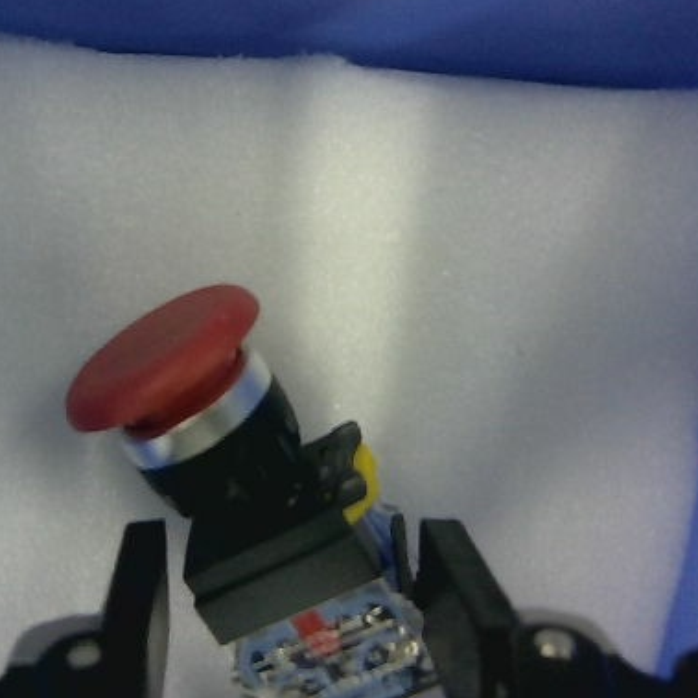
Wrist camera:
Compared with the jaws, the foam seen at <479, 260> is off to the right.
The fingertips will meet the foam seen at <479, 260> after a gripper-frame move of 38 millimetres right, 56 millimetres up and 17 millimetres forward.
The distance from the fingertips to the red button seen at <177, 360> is 48 millimetres.
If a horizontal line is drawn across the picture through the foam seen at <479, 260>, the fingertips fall below it.
